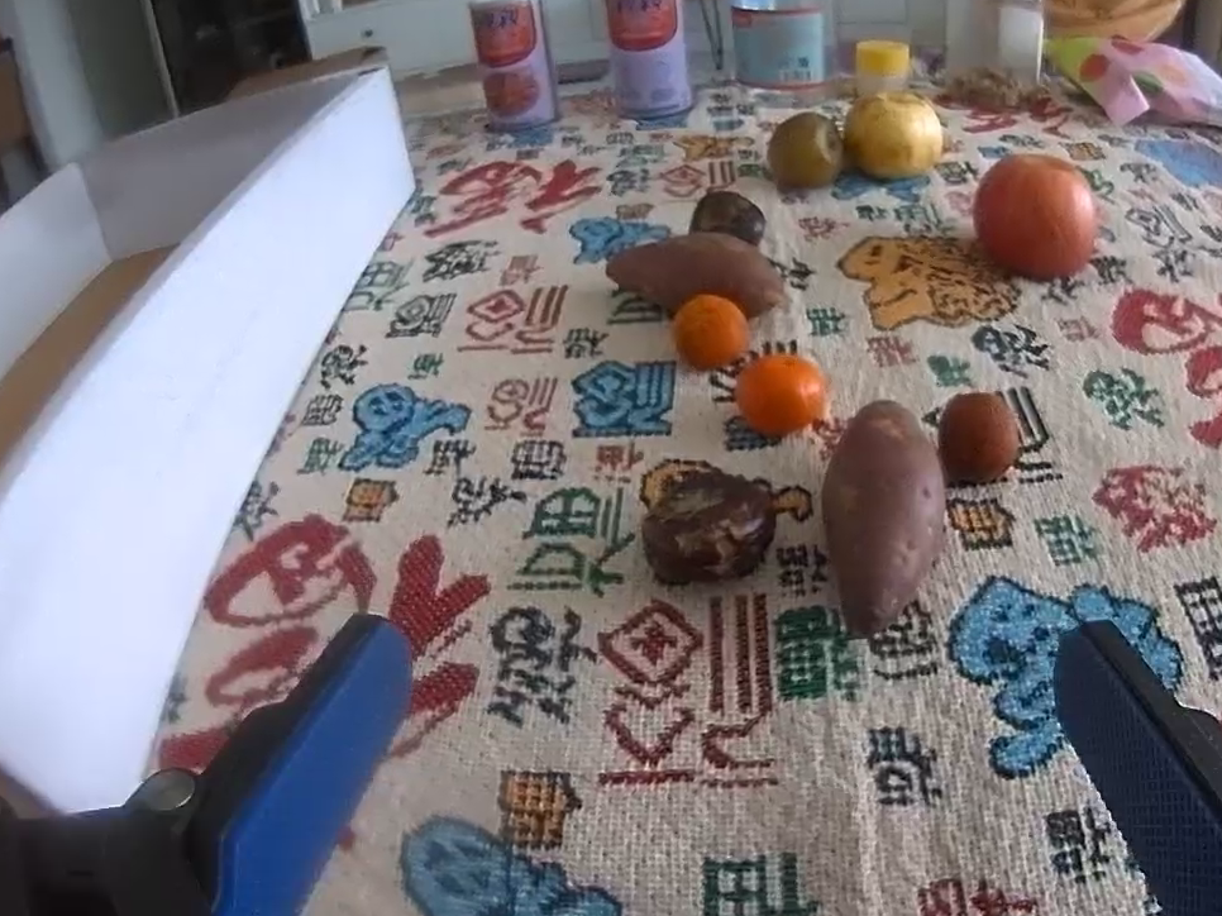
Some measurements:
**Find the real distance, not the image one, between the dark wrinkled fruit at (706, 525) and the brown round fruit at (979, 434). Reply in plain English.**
9.8 centimeters or so.

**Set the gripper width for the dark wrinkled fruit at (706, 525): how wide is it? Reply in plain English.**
4.0 centimeters, roughly.

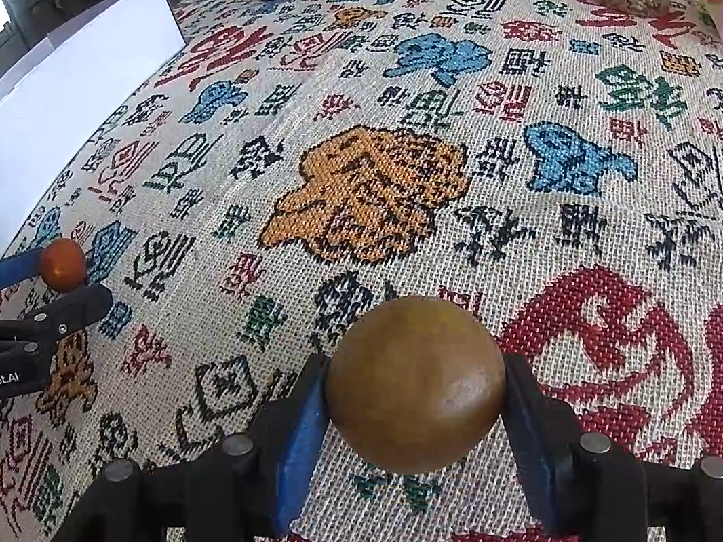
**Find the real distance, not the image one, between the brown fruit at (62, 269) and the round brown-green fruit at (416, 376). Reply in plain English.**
21.0 centimeters or so.

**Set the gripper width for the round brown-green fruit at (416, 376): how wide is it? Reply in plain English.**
4.5 centimeters, roughly.

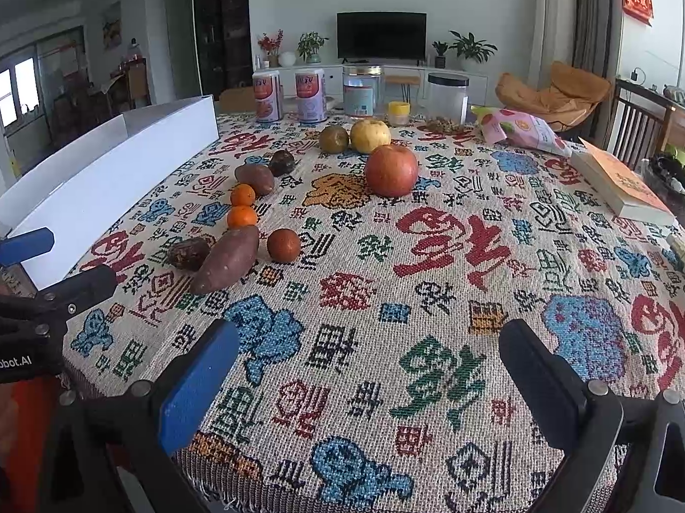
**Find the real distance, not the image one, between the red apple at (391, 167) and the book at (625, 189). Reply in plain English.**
35.6 centimeters or so.

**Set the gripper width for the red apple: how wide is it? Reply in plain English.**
6.2 centimeters, roughly.

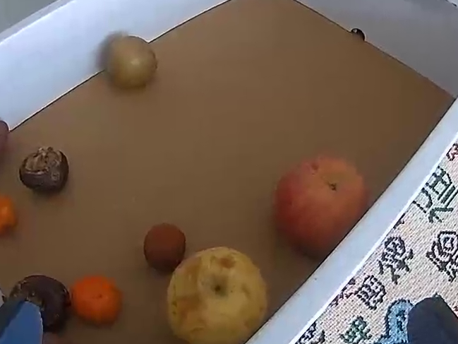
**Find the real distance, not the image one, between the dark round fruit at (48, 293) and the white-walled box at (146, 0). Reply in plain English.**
28.1 centimeters or so.

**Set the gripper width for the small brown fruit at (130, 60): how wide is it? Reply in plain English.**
4.7 centimeters, roughly.

